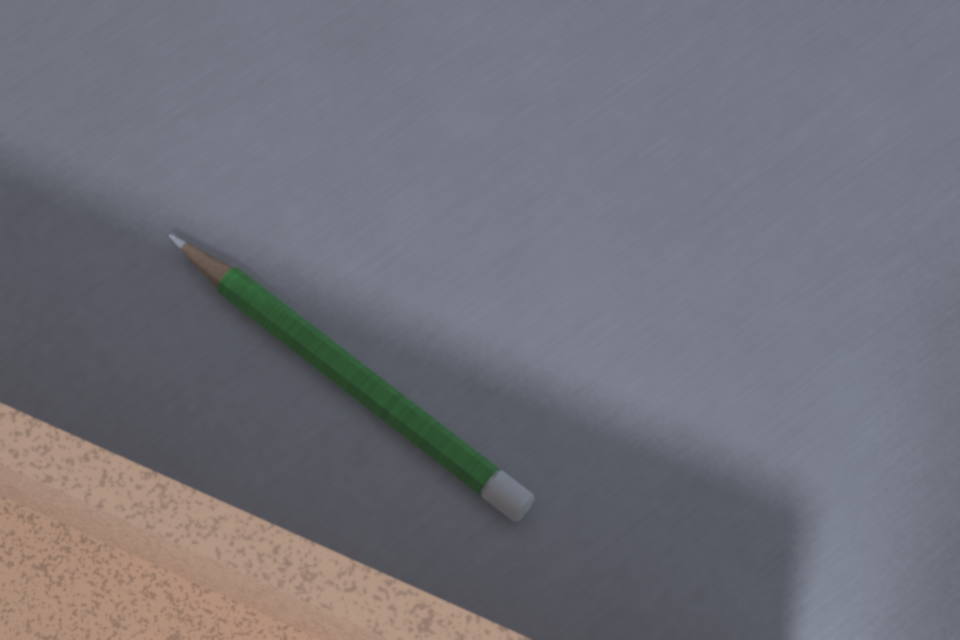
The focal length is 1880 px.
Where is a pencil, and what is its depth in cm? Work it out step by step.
Position in the image: (363, 384)
Endpoints: (169, 235), (526, 510)
Apparent span = sqrt((526 - 169)^2 + (510 - 235)^2) = 451 px
Physical span ≈ 14.0 cm
Depth = focal length * physical span / apparent span = 1880 * 14.0 / 451 = 58.4 cm
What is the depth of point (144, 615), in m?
0.550
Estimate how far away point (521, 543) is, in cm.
55.8
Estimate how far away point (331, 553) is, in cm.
43.7
